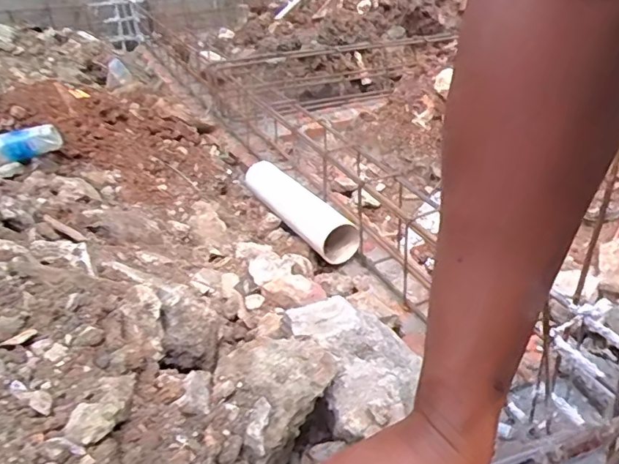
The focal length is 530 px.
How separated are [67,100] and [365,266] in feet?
2.619

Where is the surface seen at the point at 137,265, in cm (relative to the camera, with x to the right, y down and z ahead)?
(-28.3, 5.5, 89.8)

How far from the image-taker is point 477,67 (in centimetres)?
25.6

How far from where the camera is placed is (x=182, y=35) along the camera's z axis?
241.0 cm

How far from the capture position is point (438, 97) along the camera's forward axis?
1377 mm

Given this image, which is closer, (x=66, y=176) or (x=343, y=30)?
(x=66, y=176)

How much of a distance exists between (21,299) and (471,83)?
1.644 ft

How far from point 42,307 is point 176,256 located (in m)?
0.469

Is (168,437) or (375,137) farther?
(375,137)

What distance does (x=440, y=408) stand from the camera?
27.3 centimetres

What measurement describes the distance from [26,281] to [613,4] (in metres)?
0.570

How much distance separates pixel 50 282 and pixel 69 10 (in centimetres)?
225.8

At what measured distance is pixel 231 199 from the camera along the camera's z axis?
1278mm

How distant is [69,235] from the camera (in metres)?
0.879

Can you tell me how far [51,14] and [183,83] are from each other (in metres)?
0.758

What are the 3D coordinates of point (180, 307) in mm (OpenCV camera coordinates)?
(-149, 88, 629)

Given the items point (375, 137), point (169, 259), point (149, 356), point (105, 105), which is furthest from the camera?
point (375, 137)

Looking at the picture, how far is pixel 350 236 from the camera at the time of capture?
1049 millimetres

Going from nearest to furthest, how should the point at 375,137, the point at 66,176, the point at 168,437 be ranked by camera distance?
the point at 168,437 < the point at 66,176 < the point at 375,137

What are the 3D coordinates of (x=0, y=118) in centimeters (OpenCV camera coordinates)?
(-63.4, -23.4, 113.7)

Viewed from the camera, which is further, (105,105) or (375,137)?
(375,137)

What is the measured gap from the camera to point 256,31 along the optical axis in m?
2.276

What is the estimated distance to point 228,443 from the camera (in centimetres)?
52.7
